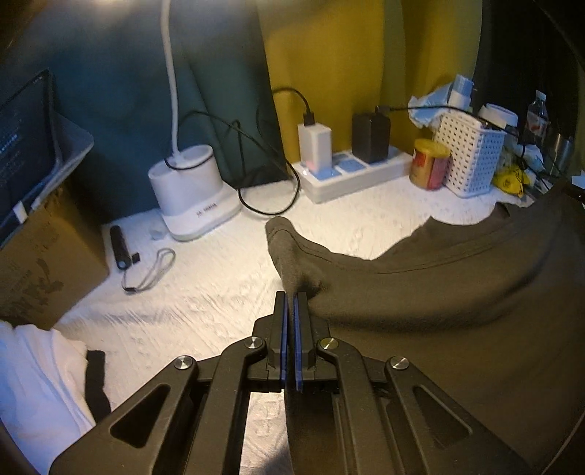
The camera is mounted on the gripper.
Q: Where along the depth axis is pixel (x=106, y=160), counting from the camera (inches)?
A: Around 8.2 inches.
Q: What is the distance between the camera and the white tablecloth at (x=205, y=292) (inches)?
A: Around 7.6 inches.
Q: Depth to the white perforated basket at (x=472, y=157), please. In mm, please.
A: Around 212 millimetres.
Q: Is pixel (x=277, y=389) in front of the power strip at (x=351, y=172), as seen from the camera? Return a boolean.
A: True
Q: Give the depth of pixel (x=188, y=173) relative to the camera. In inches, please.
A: Around 9.3 inches.
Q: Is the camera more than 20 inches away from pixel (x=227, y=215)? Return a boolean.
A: False
